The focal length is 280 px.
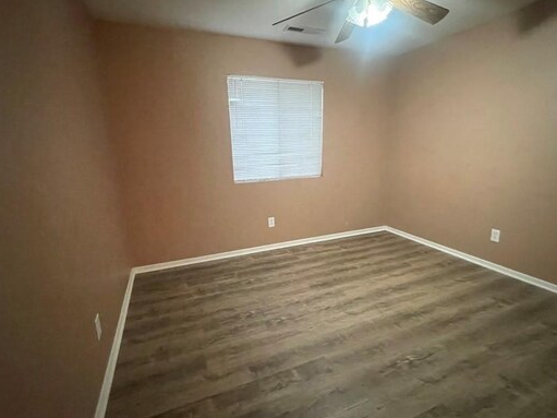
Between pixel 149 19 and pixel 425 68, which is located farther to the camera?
pixel 425 68

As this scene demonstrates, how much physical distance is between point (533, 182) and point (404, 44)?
1980mm

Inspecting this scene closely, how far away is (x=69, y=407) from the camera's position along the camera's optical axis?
3.66ft

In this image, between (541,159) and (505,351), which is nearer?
(505,351)

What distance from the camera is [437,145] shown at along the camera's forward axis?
3.22 meters

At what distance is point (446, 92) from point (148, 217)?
347cm

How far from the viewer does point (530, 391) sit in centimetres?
143

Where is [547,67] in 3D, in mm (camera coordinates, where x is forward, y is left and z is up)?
(2195, -2198, 1156)

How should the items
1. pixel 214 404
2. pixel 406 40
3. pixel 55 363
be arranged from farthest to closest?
pixel 406 40 > pixel 214 404 > pixel 55 363

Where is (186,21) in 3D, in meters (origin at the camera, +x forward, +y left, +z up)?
(2.53, 0.80, 1.66)

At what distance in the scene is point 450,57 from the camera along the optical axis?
9.62 feet

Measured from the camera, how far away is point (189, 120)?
9.57ft

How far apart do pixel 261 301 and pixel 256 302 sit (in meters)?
0.04

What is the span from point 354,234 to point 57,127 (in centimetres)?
342

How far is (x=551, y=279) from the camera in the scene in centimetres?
234

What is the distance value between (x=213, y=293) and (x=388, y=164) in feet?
9.51

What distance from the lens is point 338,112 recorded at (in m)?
3.54

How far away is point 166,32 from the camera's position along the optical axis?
8.89 ft

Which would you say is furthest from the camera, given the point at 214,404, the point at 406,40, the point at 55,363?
the point at 406,40

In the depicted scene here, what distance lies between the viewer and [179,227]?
121 inches

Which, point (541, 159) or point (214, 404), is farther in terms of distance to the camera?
point (541, 159)

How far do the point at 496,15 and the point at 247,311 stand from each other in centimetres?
336

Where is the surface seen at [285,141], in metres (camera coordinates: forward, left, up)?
(3.35, -0.09, 0.80)
